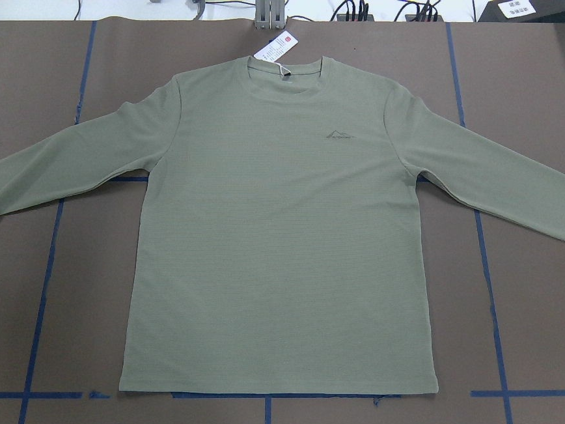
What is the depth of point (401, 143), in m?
0.926
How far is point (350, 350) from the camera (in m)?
0.782
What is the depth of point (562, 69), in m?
0.998
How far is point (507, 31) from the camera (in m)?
1.031
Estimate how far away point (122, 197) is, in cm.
88.6
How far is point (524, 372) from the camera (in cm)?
77.4
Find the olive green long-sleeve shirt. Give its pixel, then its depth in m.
(278, 248), 0.850 m
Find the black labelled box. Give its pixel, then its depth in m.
(494, 11), 1.112 m
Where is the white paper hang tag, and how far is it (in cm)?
(281, 43), 101.9 cm
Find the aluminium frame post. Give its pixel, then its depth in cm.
(269, 14), 99.0 cm
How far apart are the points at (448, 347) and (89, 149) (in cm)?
77.8
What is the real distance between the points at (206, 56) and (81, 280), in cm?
54.8
